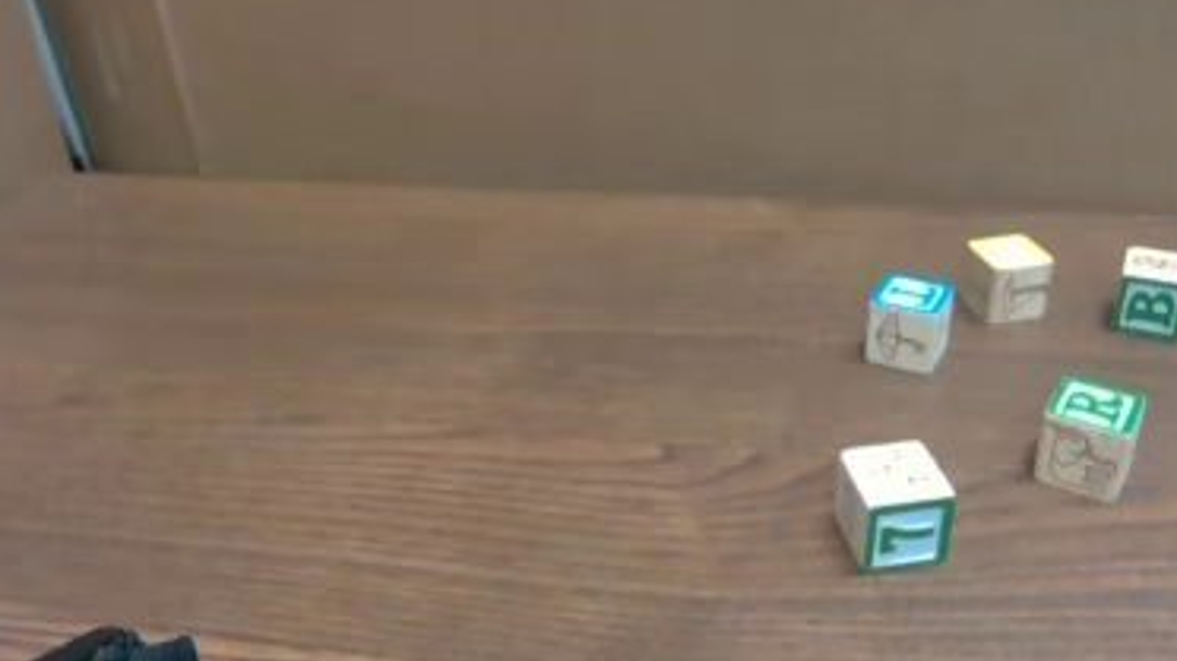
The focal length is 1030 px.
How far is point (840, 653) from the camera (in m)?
0.32
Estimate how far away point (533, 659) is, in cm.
31.8
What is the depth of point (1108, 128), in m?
0.58
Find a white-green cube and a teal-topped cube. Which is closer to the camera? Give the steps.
White-green cube: pixel (896, 501), depth ≈ 33.2 cm
Teal-topped cube: pixel (1156, 276), depth ≈ 45.9 cm
Depths: 33.2 < 45.9
Closer: white-green cube
